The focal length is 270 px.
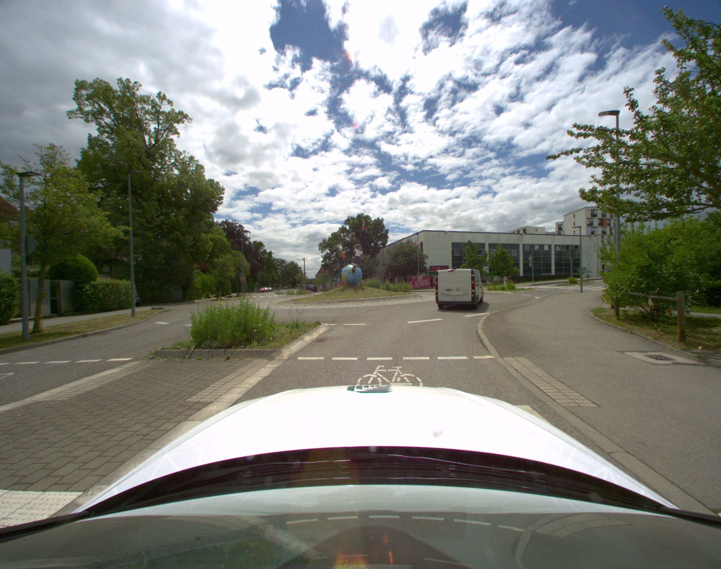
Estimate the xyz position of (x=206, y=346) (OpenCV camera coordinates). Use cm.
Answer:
(-367, 145, 623)

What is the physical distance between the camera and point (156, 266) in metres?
26.6

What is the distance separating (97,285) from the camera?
17.8m

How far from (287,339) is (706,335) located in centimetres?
919

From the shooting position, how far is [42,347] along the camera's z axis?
776 centimetres

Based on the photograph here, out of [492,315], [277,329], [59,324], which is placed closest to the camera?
[277,329]

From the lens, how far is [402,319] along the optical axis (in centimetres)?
1026

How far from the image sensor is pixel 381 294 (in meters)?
20.0

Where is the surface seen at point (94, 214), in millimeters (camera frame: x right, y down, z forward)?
(-10574, -2652, 10511)

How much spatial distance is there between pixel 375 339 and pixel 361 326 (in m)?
2.14

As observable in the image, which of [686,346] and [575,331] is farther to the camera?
[575,331]

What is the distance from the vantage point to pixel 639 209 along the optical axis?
6.23 metres

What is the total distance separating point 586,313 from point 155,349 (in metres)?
12.8

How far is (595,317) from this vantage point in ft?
26.7

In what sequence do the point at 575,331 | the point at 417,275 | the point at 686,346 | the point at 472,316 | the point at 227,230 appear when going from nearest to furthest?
the point at 686,346 < the point at 575,331 < the point at 472,316 < the point at 417,275 < the point at 227,230

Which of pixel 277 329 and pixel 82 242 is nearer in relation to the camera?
pixel 277 329

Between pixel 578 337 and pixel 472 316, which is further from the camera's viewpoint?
pixel 472 316

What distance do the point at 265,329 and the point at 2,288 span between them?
47.4ft

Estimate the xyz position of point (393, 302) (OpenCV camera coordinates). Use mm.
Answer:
(1722, 1205, 16663)

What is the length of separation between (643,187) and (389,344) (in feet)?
21.3

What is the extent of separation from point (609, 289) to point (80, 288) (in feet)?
87.6

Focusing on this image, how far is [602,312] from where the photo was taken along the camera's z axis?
906cm

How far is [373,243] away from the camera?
60.0 metres
